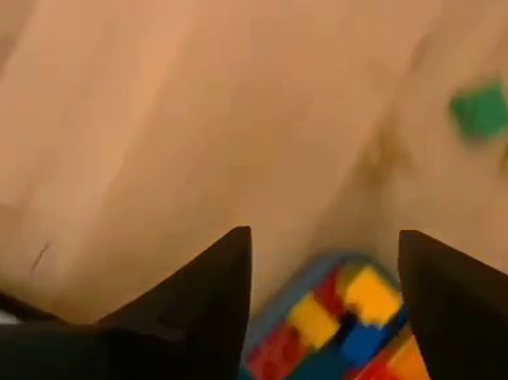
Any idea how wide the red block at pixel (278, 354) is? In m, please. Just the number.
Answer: 0.025
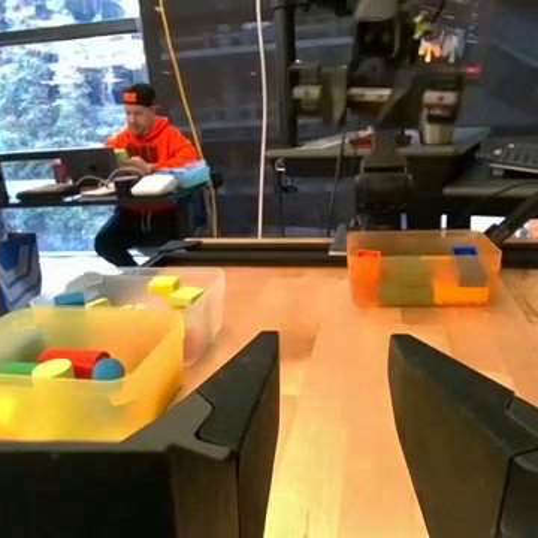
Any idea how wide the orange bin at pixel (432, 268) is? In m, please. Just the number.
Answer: 0.179
